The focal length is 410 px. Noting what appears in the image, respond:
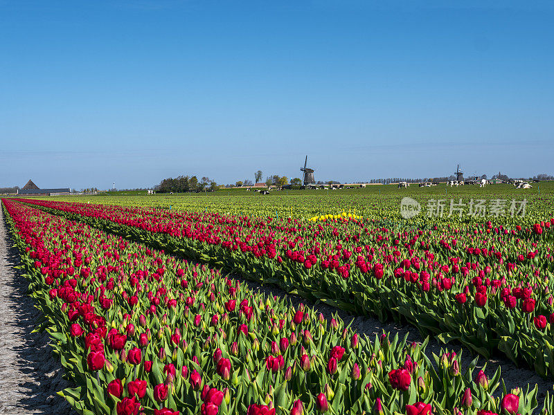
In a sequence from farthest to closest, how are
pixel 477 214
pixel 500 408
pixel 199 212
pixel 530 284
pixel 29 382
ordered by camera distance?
pixel 199 212 → pixel 477 214 → pixel 530 284 → pixel 29 382 → pixel 500 408

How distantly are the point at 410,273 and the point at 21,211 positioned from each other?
23456 millimetres

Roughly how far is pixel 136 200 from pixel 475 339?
59145 mm

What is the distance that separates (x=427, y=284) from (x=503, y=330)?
3.05ft

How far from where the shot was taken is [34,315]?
6.27 meters

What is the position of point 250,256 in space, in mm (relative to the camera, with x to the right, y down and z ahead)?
(-514, 954, 7898)

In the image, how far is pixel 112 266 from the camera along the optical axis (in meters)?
6.16

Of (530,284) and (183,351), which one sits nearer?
(183,351)

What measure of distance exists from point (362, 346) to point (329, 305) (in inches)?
105

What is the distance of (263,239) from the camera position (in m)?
8.92

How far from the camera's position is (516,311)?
4.00 metres

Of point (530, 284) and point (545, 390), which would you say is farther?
point (530, 284)

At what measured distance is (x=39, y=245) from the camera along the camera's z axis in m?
8.69

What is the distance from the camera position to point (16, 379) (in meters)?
4.18

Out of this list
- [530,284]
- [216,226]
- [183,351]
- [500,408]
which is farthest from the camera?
[216,226]

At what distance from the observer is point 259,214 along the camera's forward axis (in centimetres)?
1973

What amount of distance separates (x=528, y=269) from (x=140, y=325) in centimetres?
510

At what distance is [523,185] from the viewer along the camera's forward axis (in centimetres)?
7444

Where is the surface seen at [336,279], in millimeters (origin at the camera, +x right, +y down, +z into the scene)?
(863, 1042, 5902)

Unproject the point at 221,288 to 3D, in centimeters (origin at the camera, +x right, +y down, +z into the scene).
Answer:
(-71, 103, 524)

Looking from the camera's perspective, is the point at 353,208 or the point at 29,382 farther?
the point at 353,208

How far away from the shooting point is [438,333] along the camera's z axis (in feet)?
15.1

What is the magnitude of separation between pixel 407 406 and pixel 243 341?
5.12 feet
